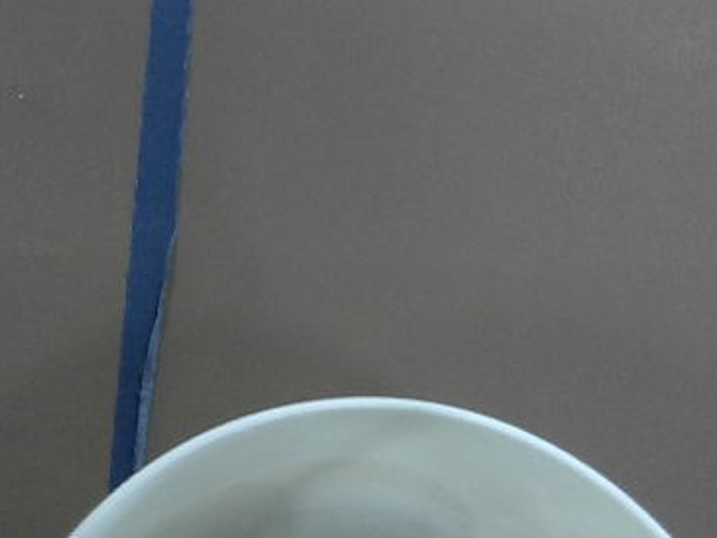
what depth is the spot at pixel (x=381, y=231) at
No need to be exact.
20 centimeters
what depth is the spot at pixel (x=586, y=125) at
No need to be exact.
21 centimeters
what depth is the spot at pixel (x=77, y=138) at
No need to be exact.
20 centimeters
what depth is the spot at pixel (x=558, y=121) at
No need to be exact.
21 centimeters
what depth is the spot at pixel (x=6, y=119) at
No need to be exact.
20 centimeters
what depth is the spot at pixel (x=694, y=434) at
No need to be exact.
20 centimeters
